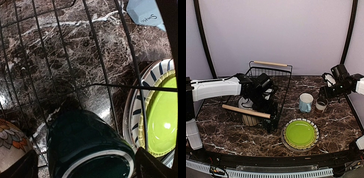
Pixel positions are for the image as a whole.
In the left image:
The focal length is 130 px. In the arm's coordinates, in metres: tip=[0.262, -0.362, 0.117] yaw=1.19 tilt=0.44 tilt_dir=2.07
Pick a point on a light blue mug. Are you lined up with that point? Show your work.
Light blue mug: at (146, 11)
Spot straight below the gripper: (87, 157)
Gap right in the image ~ 0.113 m
Gap up in the image ~ 0.167 m
Image right, in the arm's axes = (cos(yaw), sin(yaw)) = (cos(1.19), sin(1.19)) = (0.372, 0.928)
Image up, in the arm's axes = (-sin(yaw), cos(yaw)) = (-0.928, 0.372)
Move = gap right * image right + gap up * image up = 0.113 * (0.372, 0.928) + 0.167 * (-0.928, 0.372) = (-0.113, 0.167) m
New position = tip + move = (0.262, -0.362) + (-0.113, 0.167) = (0.149, -0.195) m
Length of the move = sqrt((-0.113)**2 + 0.167**2) = 0.202 m
Lined up (within 0.02 m)? 0.202 >= 0.02, so no
